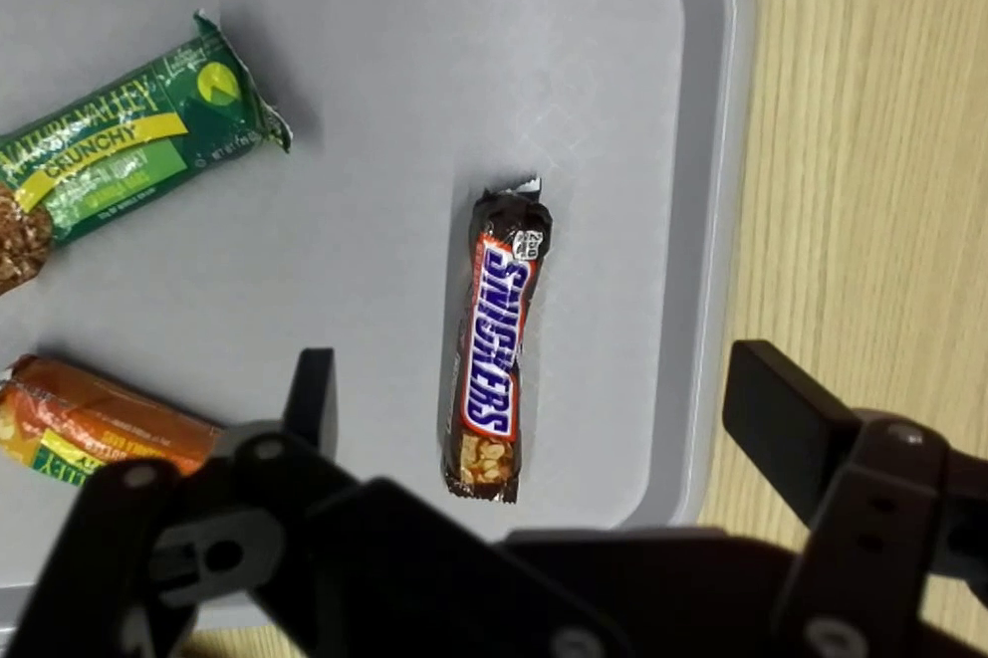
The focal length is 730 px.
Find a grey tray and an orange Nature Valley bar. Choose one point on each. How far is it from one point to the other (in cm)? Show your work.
Grey tray: at (470, 64), depth ≈ 27.5 cm
Orange Nature Valley bar: at (72, 422), depth ≈ 28.2 cm
Offset in the image plane ≈ 20.5 cm
Depth offset = 28.2 - 27.5 = 0.7 cm
Distance = √(offset in the image plane² + depth offset²) = √(20.5² + 0.7²) = 20.5 cm
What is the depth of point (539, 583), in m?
0.08
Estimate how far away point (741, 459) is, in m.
0.34
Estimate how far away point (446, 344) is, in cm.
31.1
